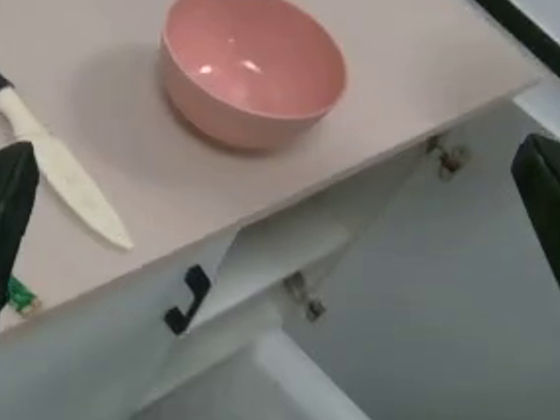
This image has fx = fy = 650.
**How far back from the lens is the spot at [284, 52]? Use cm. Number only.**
54.8

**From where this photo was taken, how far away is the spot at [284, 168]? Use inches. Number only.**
20.5

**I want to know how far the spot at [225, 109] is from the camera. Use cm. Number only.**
43.9

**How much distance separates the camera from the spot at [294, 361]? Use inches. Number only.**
51.6

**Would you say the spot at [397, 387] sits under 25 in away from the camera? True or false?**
false

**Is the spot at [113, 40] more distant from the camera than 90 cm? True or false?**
false

